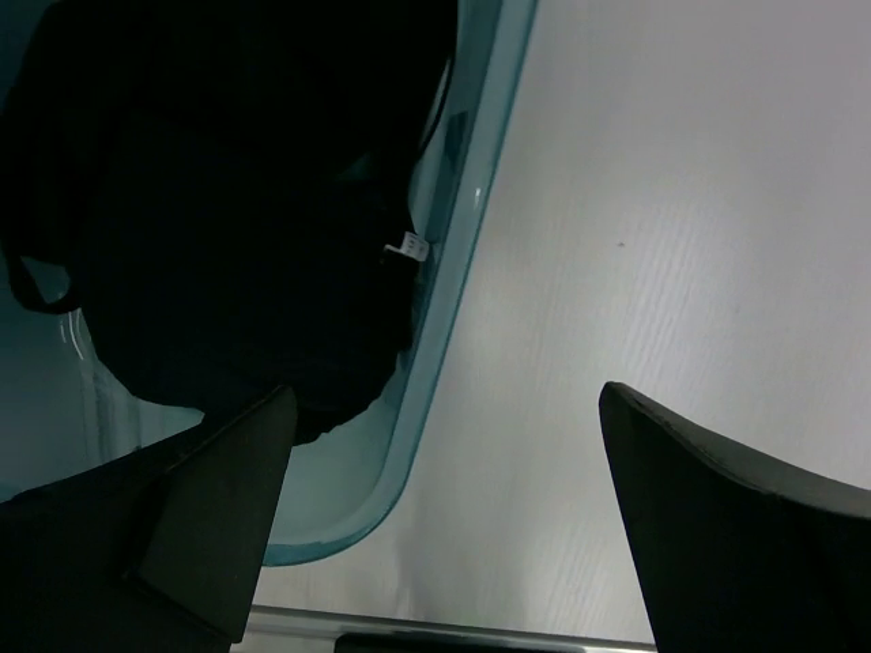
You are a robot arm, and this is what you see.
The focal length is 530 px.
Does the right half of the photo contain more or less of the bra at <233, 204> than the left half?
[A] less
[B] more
A
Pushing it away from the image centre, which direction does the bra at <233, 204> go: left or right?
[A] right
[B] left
B
